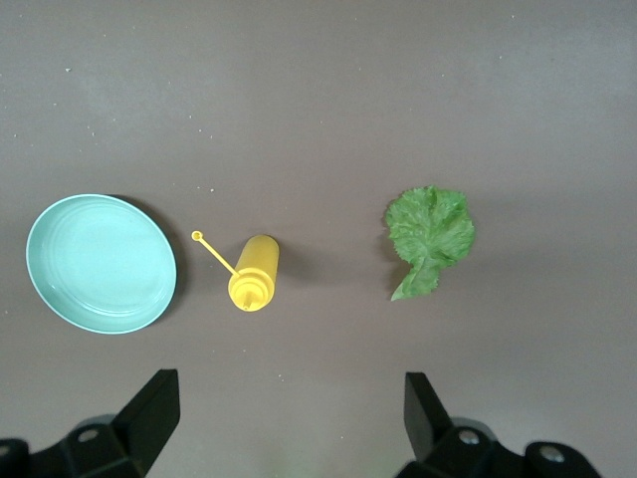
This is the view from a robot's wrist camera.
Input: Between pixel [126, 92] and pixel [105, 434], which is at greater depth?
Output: pixel [126, 92]
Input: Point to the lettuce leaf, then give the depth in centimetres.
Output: [430, 238], 51.6 centimeters
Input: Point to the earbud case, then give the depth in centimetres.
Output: not in this picture
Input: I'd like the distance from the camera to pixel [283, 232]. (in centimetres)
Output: 52.8
